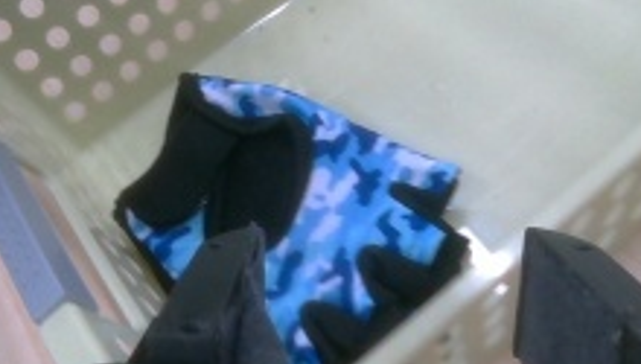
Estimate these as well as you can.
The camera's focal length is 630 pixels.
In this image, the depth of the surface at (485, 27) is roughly eleven inches.
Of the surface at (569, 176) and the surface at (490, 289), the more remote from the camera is the surface at (569, 176).
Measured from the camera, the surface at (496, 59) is ten inches away.
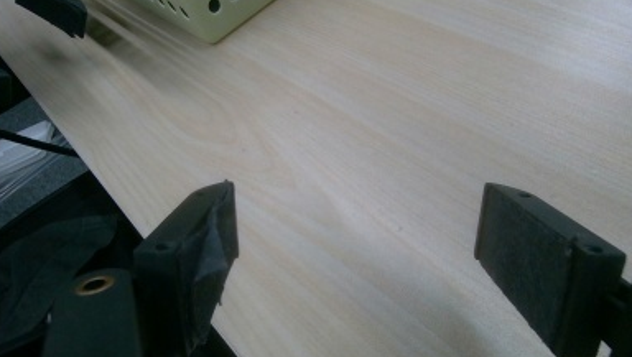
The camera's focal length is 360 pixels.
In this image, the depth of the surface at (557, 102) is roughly six inches.
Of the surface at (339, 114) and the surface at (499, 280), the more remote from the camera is the surface at (339, 114).
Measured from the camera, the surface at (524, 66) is seven inches away.
